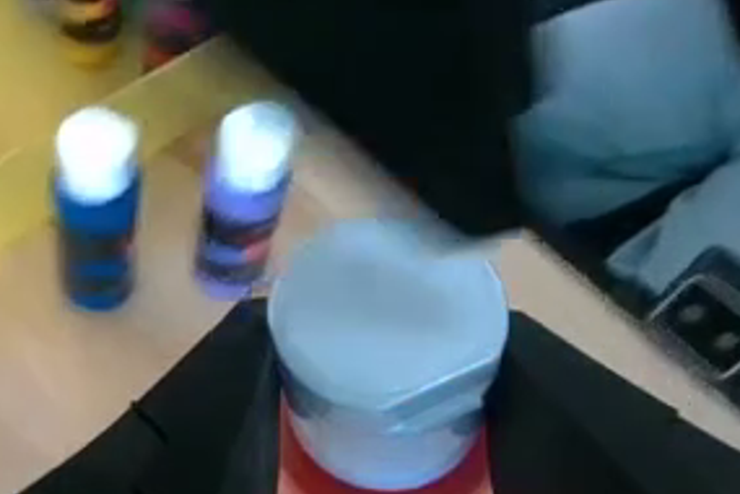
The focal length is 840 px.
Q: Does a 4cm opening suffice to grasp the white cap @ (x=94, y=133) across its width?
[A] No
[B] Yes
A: [B] Yes
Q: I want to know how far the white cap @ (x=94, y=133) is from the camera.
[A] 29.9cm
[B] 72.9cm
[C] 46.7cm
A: [A] 29.9cm
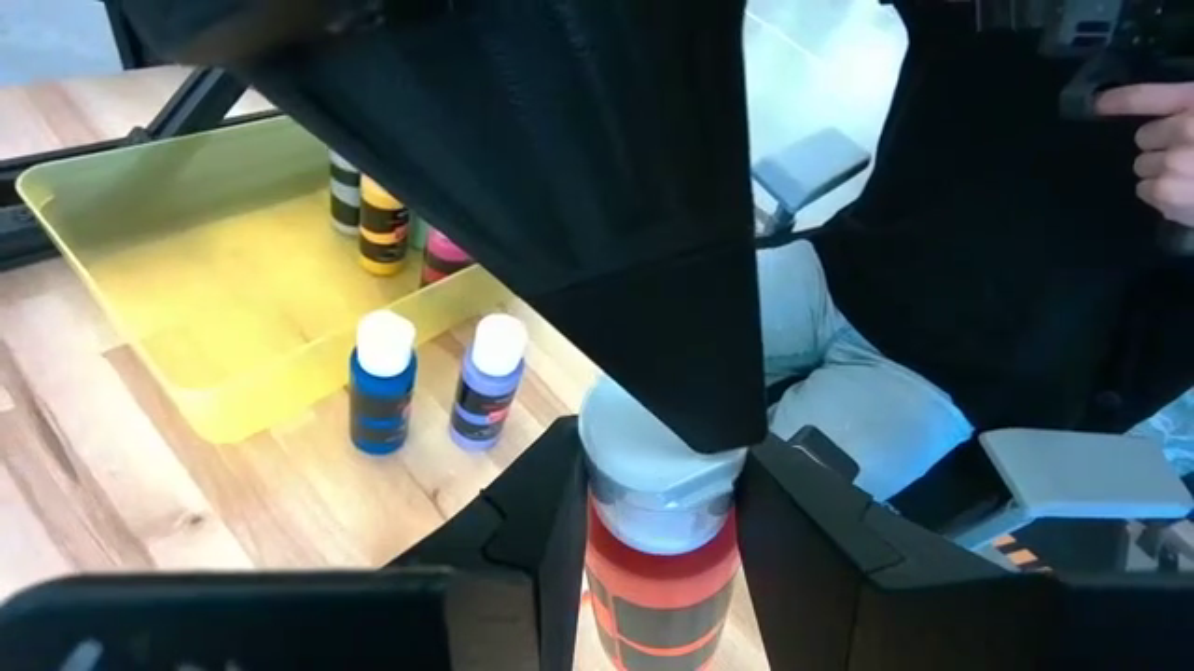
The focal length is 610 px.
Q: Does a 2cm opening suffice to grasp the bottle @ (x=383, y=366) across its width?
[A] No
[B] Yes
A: [A] No
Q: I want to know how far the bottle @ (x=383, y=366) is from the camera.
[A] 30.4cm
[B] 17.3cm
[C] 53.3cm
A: [A] 30.4cm
